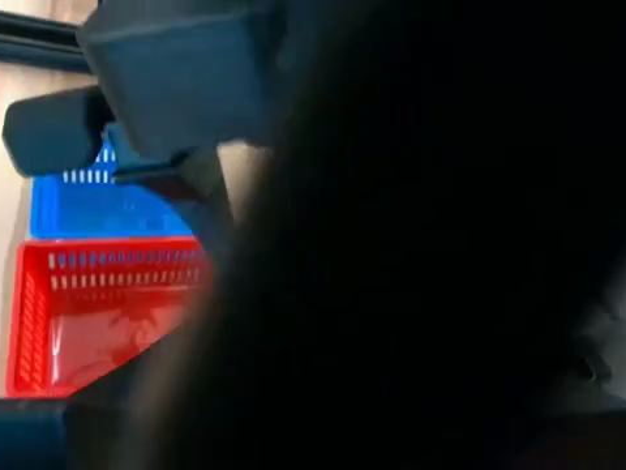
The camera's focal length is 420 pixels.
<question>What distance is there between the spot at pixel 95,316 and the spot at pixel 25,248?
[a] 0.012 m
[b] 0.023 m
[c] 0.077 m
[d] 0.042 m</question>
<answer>c</answer>
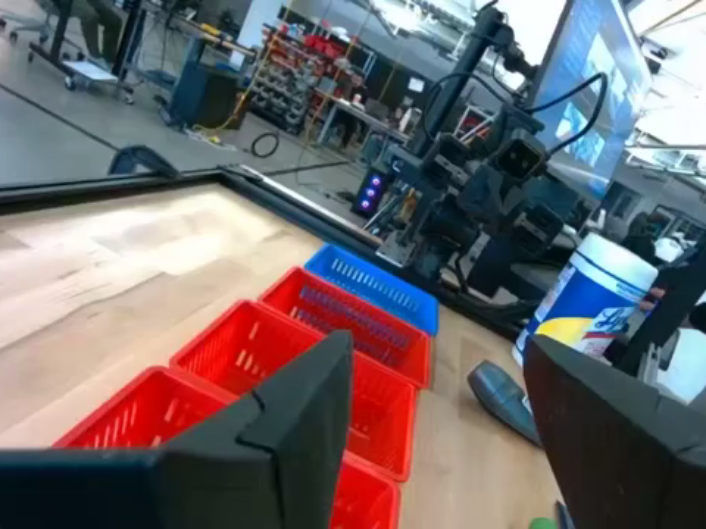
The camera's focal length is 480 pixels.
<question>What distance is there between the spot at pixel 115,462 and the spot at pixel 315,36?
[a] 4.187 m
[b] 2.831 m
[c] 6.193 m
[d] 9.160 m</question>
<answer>a</answer>
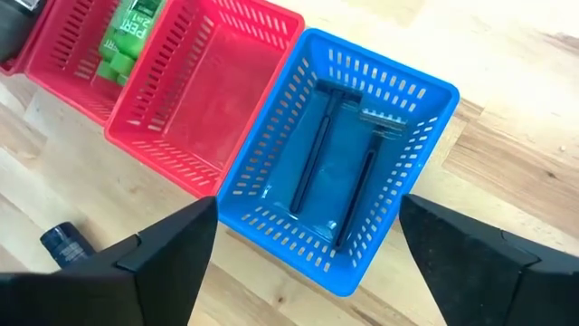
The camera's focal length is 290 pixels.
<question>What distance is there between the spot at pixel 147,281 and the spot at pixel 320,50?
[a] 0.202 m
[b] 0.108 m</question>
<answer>a</answer>
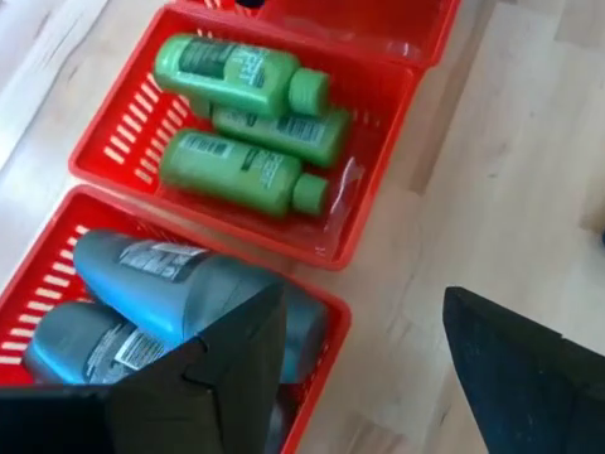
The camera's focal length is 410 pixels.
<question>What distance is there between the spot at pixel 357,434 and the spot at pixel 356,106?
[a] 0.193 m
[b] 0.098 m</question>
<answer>a</answer>
